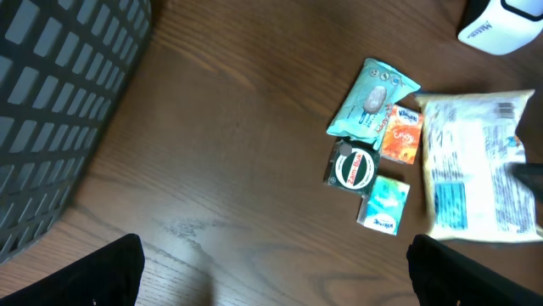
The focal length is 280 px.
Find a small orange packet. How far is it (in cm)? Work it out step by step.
Pixel: (402, 134)
Edge pixels: (396, 159), (409, 109)
Size in the image = √((409 - 396)² + (159 - 109)²) = 52 px
True size ≈ 7.2 cm
Distance = focal length × true size / size in the image = 280 × 7.2 / 52 = 38.8 cm
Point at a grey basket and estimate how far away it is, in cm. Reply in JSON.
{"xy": [74, 42], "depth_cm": 20.8}
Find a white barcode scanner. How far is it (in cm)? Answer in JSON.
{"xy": [502, 22], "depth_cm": 37.6}
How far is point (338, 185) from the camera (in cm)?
37.7
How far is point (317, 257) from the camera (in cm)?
39.8
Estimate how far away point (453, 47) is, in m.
0.427
